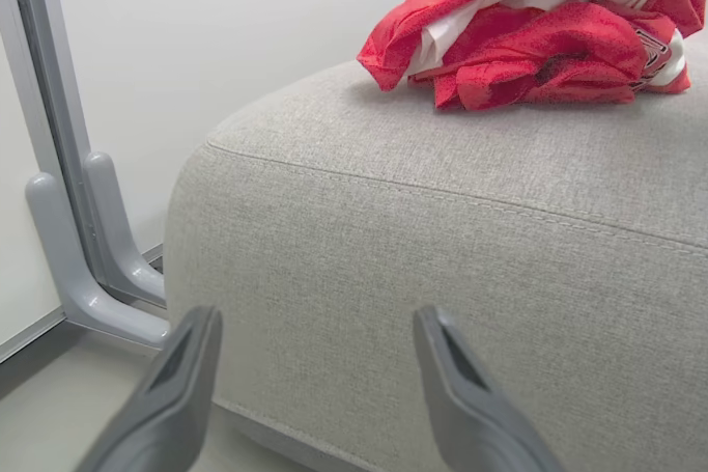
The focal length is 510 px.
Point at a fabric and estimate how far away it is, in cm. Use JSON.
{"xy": [551, 19], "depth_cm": 29.8}
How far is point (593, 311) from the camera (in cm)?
25.6
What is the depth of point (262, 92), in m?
0.906
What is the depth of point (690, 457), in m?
0.258
